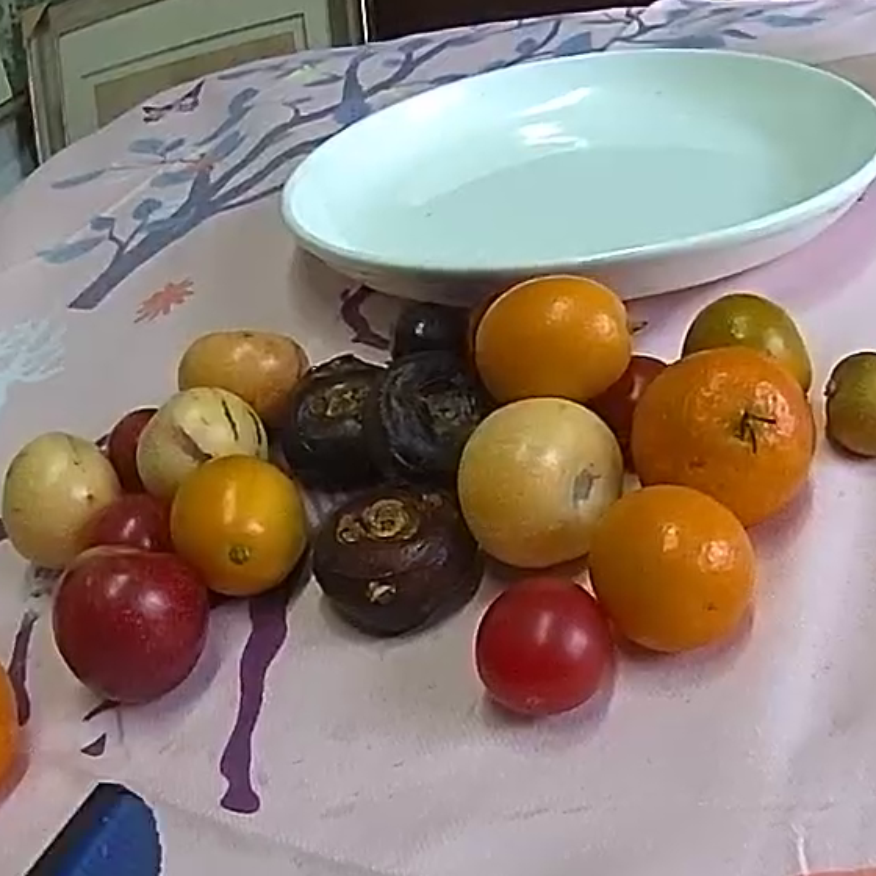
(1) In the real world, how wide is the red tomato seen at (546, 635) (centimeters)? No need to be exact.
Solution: 3 cm
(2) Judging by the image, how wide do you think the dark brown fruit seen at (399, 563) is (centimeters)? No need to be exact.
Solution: 4 cm
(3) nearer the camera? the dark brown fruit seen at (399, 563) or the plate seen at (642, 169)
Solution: the dark brown fruit
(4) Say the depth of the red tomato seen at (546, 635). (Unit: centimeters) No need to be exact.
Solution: 20 cm
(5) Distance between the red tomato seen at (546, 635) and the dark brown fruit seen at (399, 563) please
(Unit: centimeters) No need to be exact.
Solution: 5 cm
